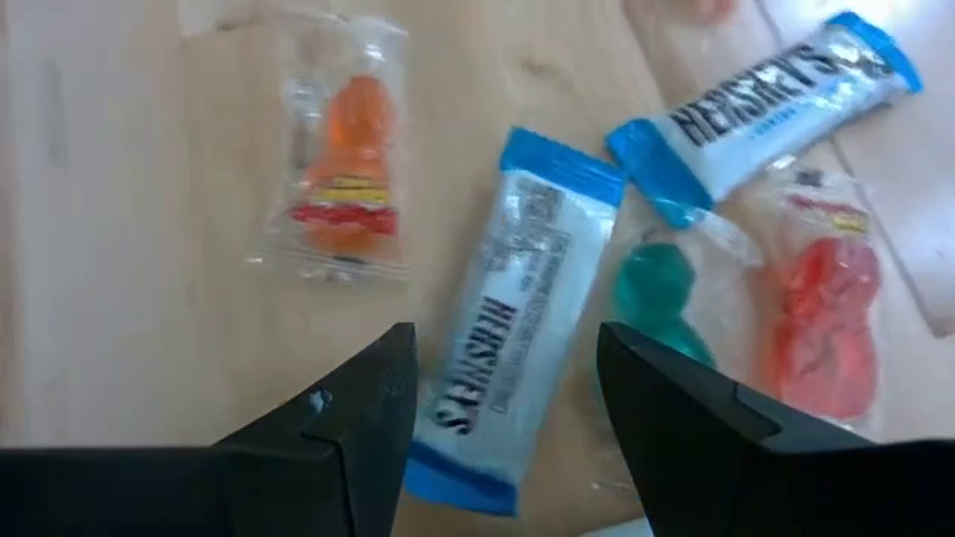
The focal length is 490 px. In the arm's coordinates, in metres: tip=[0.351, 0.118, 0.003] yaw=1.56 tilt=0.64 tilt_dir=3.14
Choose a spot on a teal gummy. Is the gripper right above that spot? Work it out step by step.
Teal gummy: at (658, 275)
Spot straight below the gripper: (522, 348)
Error right in the image: about 0.035 m
Error up in the image: about 0.018 m
Image right, in the arm's axes = (cos(yaw), sin(yaw)) = (cos(1.56), sin(1.56)) = (0.011, 1.000)
Image up, in the arm's axes = (-sin(yaw), cos(yaw)) = (-1.000, 0.011)
Move = error right * image right + error up * image up = 0.035 * (0.011, 1.000) + 0.018 * (-1.000, 0.011) = (-0.018, 0.035) m
New position = tip + move = (0.351, 0.118) + (-0.018, 0.035) = (0.333, 0.153) m
Distance to move = sqrt((-0.018)^2 + 0.035^2) = 0.039 m
Lined up (within 0.02 m)? 0.039 >= 0.02, so no
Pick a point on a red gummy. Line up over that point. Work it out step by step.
Red gummy: at (824, 348)
Spot straight below the gripper: (522, 348)
Error right in the image: about 0.076 m
Error up in the image: about 0.001 m
Image right, in the arm's axes = (cos(yaw), sin(yaw)) = (cos(1.56), sin(1.56)) = (0.011, 1.000)
Image up, in the arm's axes = (-sin(yaw), cos(yaw)) = (-1.000, 0.011)
Move = error right * image right + error up * image up = 0.076 * (0.011, 1.000) + 0.001 * (-1.000, 0.011) = (0.000, 0.076) m
New position = tip + move = (0.351, 0.118) + (0.000, 0.076) = (0.351, 0.194) m
Distance to move = sqrt(0.000^2 + 0.076^2) = 0.076 m
Lined up before moving (within 0.02 m)? 0.076 >= 0.02, so no
